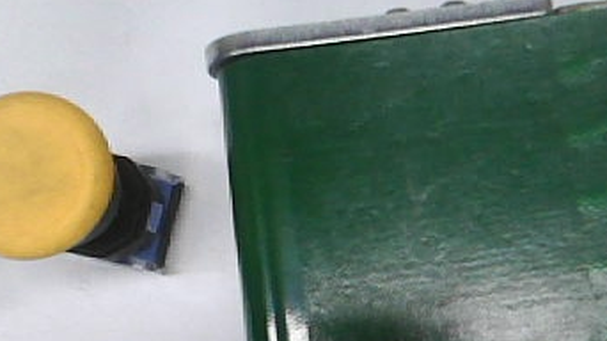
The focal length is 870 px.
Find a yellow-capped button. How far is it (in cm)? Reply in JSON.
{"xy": [29, 160], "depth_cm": 19.5}
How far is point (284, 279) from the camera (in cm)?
19.6
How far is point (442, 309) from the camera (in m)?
0.194
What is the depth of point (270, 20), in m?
0.275
